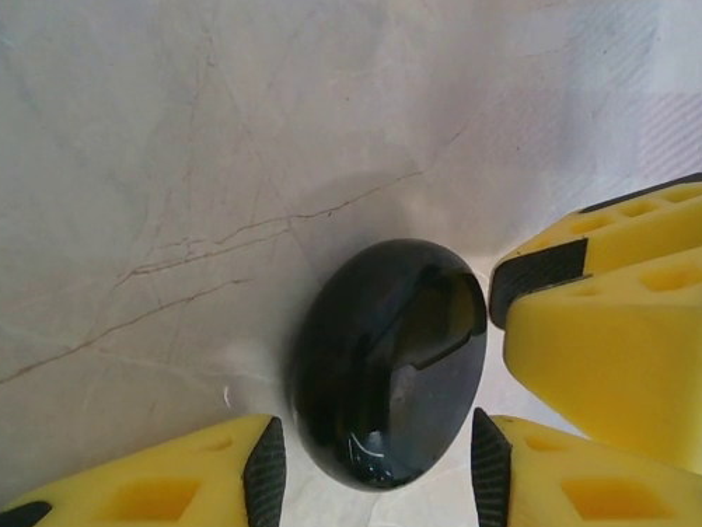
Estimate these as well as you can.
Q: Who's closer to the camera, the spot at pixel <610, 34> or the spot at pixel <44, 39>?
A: spot at pixel <44, 39>
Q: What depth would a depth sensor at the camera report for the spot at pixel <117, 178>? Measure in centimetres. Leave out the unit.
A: 7.1
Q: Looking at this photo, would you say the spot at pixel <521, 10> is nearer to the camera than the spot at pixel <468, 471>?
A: yep
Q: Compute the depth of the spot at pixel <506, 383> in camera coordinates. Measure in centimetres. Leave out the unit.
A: 19.0
